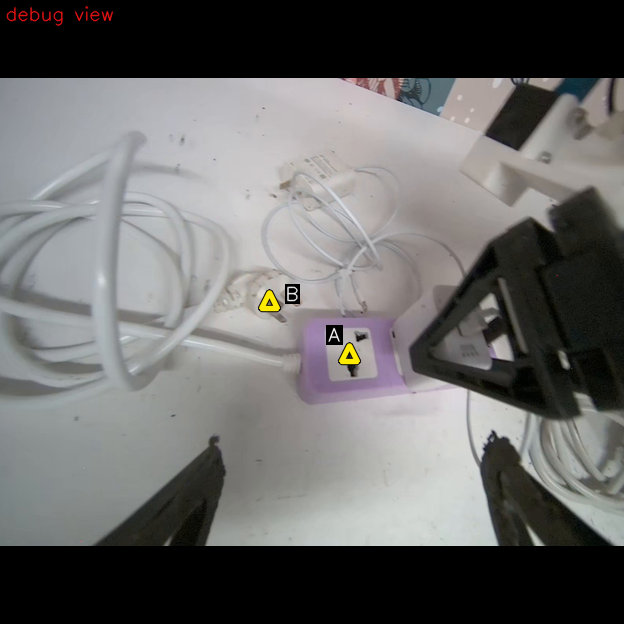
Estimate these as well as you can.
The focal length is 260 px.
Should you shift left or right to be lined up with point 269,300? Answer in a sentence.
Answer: From the hand's current position, point 269,300 is to the left.
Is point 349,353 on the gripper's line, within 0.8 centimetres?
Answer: no
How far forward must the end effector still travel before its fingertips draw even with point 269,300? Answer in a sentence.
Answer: Depth-wise, along the approach, point 269,300 lies in front of the fingers by 11.1 centimetres.
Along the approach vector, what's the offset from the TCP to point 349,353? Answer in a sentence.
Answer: The forward distance from the fingertips along the gripper's pointing direction to point 349,353 is 8.5 centimetres.
